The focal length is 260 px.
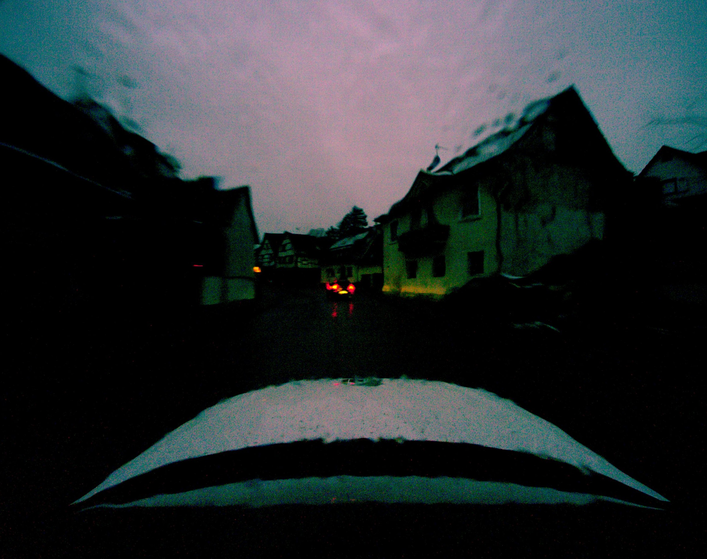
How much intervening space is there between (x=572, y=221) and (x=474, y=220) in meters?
4.83

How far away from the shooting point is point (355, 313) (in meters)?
11.7

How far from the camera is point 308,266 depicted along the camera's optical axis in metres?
44.6

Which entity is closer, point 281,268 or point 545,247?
point 545,247

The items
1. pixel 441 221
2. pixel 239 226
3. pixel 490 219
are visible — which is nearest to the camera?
pixel 239 226

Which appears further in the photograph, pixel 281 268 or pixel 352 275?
pixel 281 268

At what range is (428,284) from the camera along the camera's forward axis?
17.2m

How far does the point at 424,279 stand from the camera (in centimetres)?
1760

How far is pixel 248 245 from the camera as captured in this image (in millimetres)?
13270

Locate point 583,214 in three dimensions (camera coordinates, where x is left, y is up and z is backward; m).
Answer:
(-11.54, 3.24, -13.59)

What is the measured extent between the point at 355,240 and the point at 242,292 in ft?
88.3

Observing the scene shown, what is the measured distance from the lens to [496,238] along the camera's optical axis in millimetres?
12493

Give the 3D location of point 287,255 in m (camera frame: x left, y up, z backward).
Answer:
(11.92, 3.70, -44.75)

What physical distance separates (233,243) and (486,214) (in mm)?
11918

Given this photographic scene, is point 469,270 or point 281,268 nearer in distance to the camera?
point 469,270

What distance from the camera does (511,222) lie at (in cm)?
1210

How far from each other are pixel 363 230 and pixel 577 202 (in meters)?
29.4

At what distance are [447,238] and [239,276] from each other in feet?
37.7

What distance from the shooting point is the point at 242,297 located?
12.6m

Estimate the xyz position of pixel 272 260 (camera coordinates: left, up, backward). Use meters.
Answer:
(17.92, 3.54, -54.88)

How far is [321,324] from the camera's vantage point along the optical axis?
8.63 m

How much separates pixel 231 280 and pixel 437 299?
11501 mm

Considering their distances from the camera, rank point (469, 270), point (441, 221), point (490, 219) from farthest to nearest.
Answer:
point (441, 221) → point (469, 270) → point (490, 219)
